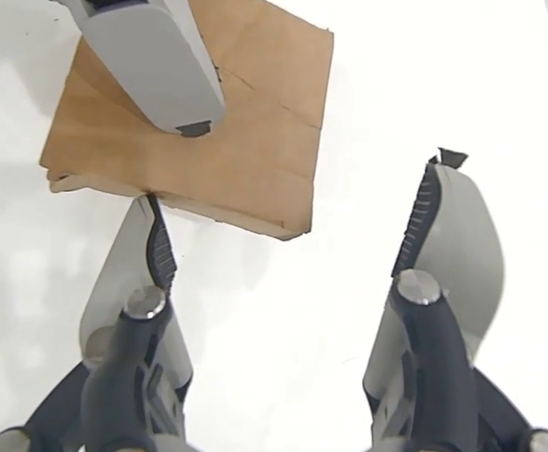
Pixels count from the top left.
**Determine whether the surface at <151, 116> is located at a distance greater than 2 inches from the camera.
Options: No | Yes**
Yes

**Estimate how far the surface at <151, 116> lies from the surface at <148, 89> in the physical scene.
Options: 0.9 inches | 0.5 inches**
0.5 inches

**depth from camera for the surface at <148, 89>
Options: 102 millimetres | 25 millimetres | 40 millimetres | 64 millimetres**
102 millimetres

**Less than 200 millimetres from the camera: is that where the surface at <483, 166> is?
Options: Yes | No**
No

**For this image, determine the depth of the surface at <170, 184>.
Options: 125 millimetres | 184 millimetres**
125 millimetres

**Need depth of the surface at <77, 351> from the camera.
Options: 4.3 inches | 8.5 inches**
8.5 inches

